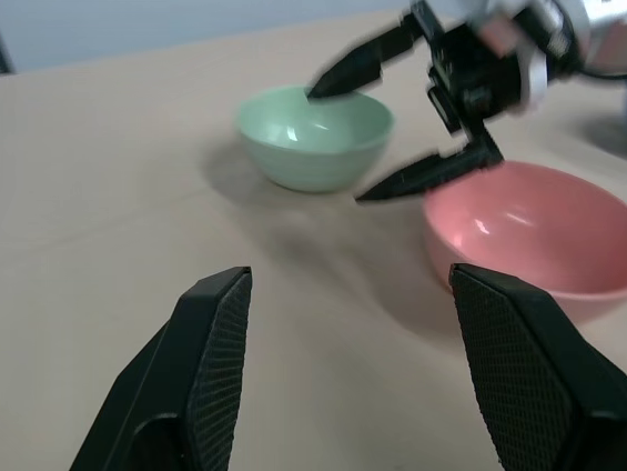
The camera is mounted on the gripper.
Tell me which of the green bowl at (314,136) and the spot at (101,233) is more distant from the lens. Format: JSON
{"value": "green bowl at (314,136)"}
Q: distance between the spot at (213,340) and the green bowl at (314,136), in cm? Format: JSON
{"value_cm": 35.0}
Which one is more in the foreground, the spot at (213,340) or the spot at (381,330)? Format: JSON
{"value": "spot at (213,340)"}
